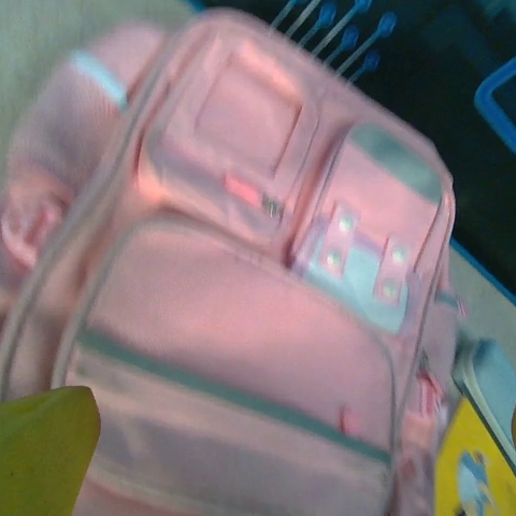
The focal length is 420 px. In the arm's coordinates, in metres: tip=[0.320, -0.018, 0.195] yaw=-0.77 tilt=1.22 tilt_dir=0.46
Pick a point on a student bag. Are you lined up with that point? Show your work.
Student bag: at (254, 301)
Going straight down, the gripper lands at: (92, 473)
Error right in the image ≈ 0.067 m
Error up in the image ≈ 0.104 m
Image right, in the arm's axes = (cos(yaw), sin(yaw)) = (cos(-0.77), sin(-0.77)) = (0.718, -0.696)
Image up, in the arm's axes = (-sin(yaw), cos(yaw)) = (0.696, 0.718)
Move = error right × image right + error up × image up = 0.067 × (0.718, -0.696) + 0.104 × (0.696, 0.718) = (0.120, 0.028) m
Target = tip + move = (0.320, -0.018) + (0.120, 0.028) = (0.440, 0.010) m
Distance to move = √(0.120² + 0.028²) = 0.123 m
Lined up (within 0.02 m)? 0.123 ≥ 0.02, so no
